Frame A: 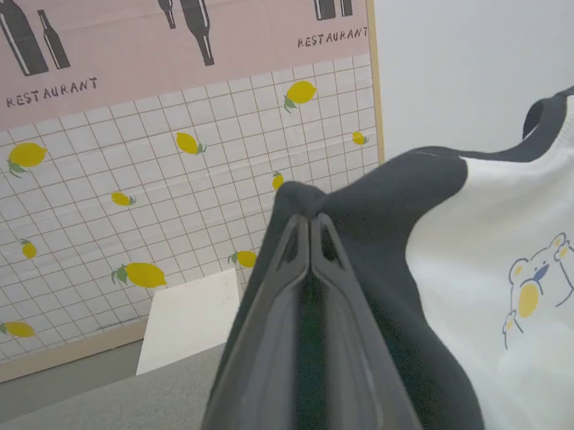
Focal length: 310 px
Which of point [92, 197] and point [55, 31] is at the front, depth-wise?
Point [55, 31]
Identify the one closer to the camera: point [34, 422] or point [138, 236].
Point [34, 422]
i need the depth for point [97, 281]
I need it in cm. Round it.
79 centimeters
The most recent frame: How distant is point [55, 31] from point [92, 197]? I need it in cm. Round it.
33 centimeters
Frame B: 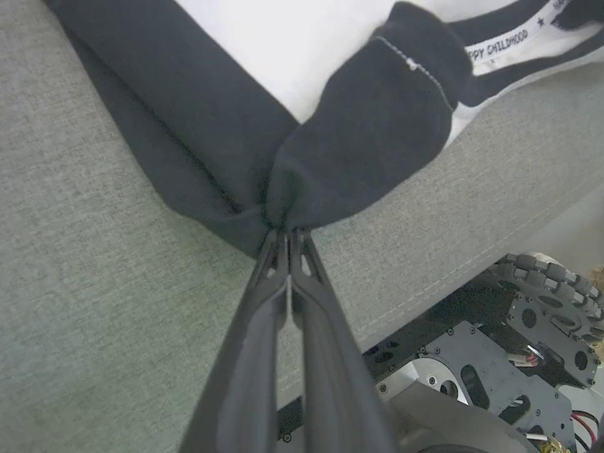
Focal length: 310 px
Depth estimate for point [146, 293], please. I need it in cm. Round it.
11 centimeters
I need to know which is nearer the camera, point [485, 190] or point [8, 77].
Point [8, 77]
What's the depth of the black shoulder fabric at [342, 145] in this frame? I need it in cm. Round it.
13 centimeters
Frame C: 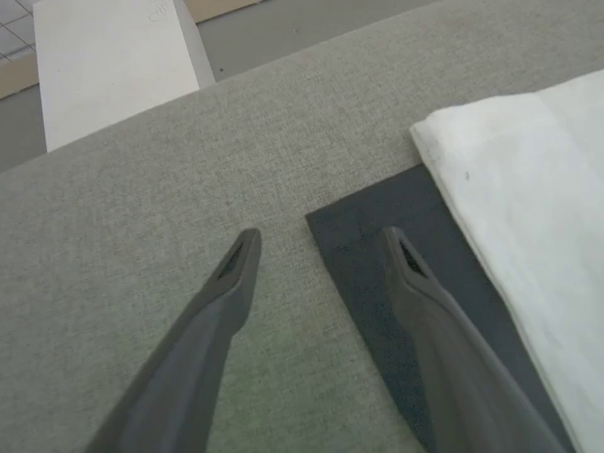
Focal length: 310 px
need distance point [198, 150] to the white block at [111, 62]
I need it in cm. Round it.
40 centimeters
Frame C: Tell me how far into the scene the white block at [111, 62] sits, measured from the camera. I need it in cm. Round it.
41 centimeters
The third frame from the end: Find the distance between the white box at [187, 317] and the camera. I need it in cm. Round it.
74 centimeters
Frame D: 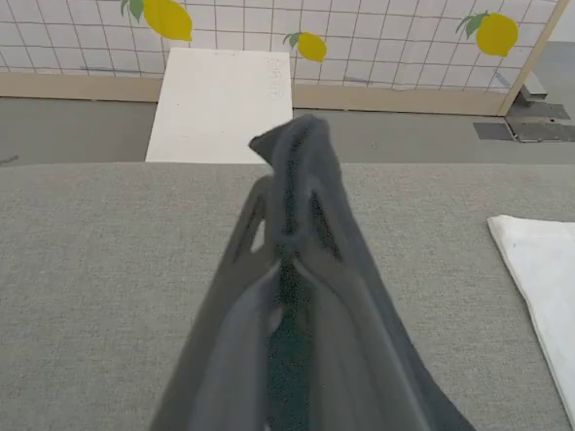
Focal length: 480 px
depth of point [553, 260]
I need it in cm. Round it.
38 centimeters
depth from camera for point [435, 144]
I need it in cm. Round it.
97 centimeters
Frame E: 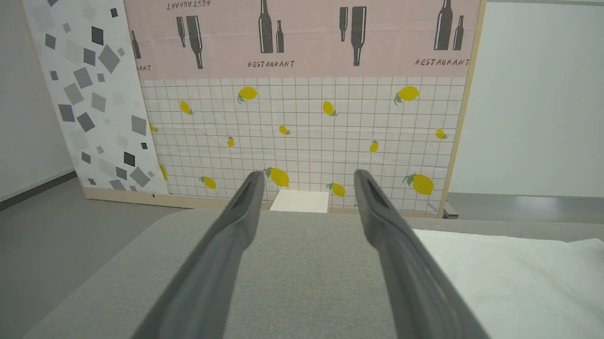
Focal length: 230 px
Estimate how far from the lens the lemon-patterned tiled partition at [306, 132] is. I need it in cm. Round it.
93 centimeters
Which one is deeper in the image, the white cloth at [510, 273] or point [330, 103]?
Point [330, 103]
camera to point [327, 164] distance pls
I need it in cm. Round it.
97 centimeters
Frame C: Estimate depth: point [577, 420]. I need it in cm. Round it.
10 centimeters
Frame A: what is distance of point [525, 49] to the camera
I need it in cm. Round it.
100 centimeters
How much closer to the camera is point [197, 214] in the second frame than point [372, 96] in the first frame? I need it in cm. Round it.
65 centimeters
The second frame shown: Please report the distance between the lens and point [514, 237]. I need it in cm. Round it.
20 centimeters
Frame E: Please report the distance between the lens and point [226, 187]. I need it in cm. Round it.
110 centimeters
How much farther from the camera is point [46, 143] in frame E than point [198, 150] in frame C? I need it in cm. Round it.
123 centimeters
